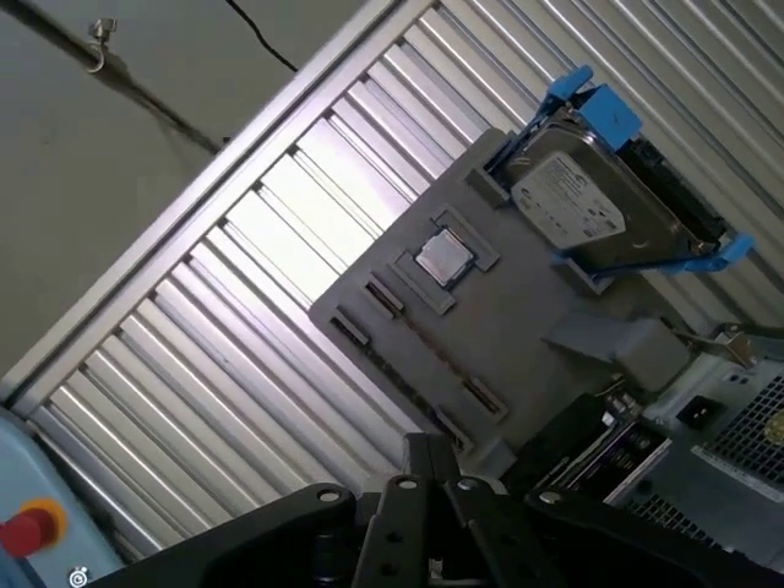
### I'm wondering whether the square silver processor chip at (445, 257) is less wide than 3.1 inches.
yes

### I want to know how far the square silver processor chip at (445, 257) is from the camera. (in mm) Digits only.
358

